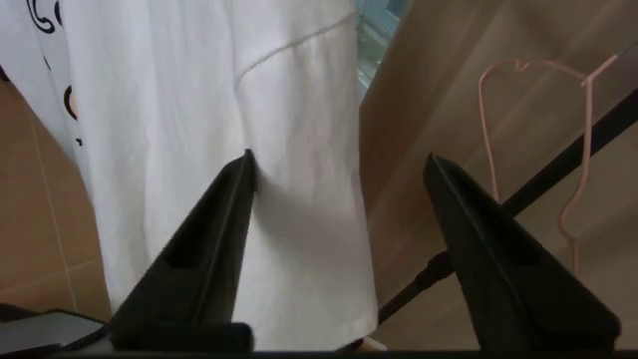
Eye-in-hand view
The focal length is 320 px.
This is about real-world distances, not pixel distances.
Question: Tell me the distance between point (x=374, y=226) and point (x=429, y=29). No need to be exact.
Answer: 53 cm

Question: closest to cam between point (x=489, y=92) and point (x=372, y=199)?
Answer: Point (x=489, y=92)

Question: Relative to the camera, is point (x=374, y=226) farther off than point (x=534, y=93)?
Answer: Yes

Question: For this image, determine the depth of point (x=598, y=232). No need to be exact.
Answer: 49 cm

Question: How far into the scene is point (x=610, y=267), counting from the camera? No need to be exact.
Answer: 49 cm

